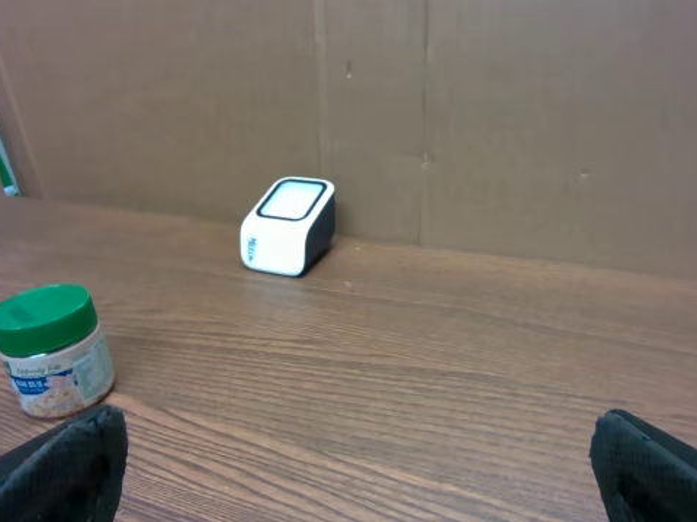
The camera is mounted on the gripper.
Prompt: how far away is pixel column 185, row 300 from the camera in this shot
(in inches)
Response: 21.0

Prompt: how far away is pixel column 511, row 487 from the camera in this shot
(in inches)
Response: 11.6

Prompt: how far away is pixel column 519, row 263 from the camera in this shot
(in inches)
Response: 23.2

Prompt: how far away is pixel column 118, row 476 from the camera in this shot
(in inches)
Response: 3.7

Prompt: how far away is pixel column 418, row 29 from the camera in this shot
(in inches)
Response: 21.5

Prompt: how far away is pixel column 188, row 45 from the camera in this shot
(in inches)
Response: 26.8

